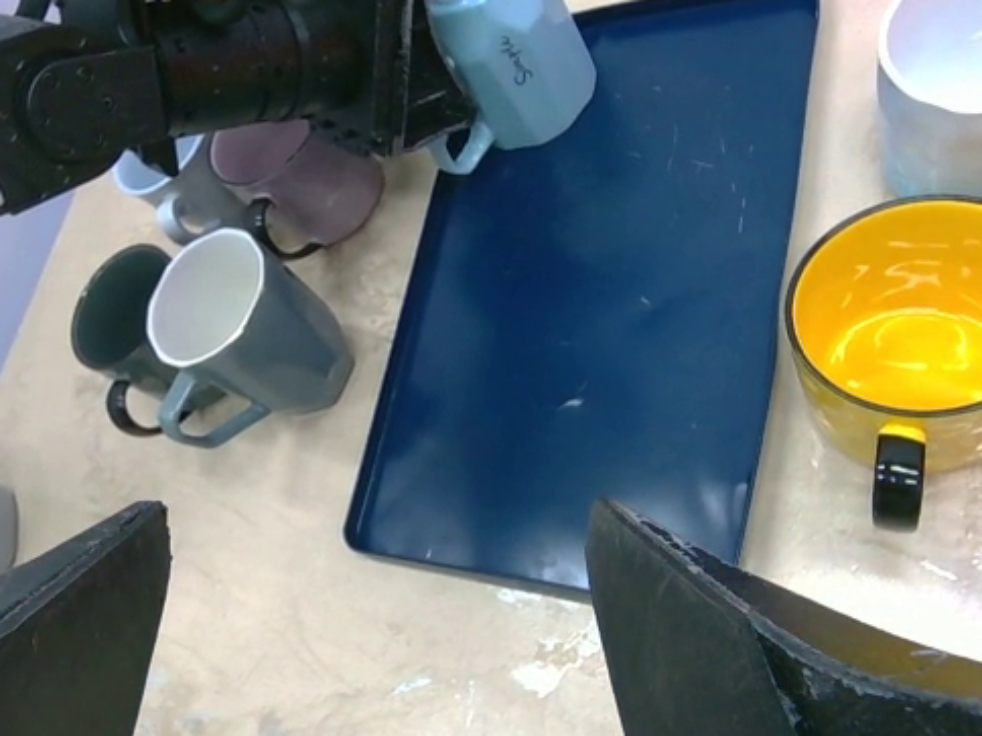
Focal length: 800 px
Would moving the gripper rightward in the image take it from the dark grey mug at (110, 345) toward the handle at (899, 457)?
yes

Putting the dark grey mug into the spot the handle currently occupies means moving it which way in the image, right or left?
right

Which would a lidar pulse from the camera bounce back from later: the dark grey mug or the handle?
the dark grey mug

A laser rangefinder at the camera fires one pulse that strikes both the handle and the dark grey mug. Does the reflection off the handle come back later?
no

